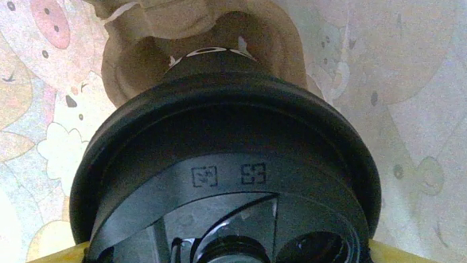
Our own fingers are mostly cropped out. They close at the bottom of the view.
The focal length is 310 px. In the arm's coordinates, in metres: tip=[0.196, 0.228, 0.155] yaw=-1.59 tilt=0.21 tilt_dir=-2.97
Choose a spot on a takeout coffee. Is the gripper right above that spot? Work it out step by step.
Takeout coffee: at (226, 210)
Spot straight below the gripper: (227, 257)
Offset right in the image ≈ -0.001 m
Offset up in the image ≈ 0.028 m
Image right, in the arm's axes = (cos(yaw), sin(yaw)) = (cos(-1.59), sin(-1.59)) = (-0.019, -1.000)
Image up, in the arm's axes = (-sin(yaw), cos(yaw)) = (1.000, -0.019)
Move = offset right × image right + offset up × image up = -0.001 × (-0.019, -1.000) + 0.028 × (1.000, -0.019) = (0.028, 0.000) m
Goal = tip + move = (0.196, 0.228) + (0.028, 0.000) = (0.224, 0.228) m
Length of the move = √(0.028² + 0.000²) = 0.028 m
Lined up (within 0.02 m)? 0.028 ≥ 0.02, so no
